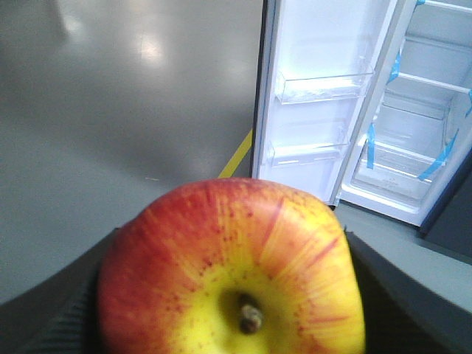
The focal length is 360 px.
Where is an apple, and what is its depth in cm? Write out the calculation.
Position in the image: (231, 265)
Endpoints: (101, 265), (352, 265)
Size in the image = 352 − 101 = 251 px
Physical size ≈ 6.2 cm
Distance = focal length × physical size / size in the image = 360 × 6.2 / 251 = 8.9 cm
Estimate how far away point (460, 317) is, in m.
0.072
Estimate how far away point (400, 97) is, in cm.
169.1
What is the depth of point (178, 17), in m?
3.086
